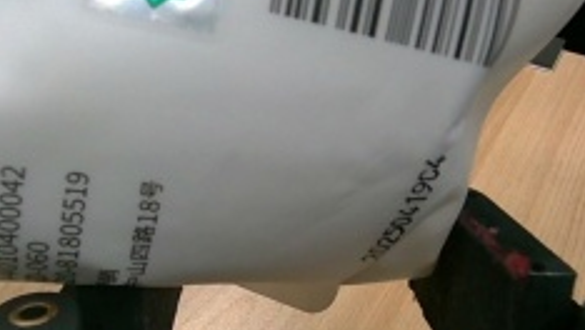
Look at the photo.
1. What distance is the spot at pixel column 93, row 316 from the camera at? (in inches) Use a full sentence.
From where the picture was taken, the spot at pixel column 93, row 316 is about 2.5 in away.
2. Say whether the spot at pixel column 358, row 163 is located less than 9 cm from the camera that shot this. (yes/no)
Yes
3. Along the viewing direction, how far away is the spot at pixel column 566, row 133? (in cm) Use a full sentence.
From the lens, the spot at pixel column 566, row 133 is about 28.4 cm away.
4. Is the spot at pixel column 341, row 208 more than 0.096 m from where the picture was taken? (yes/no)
No
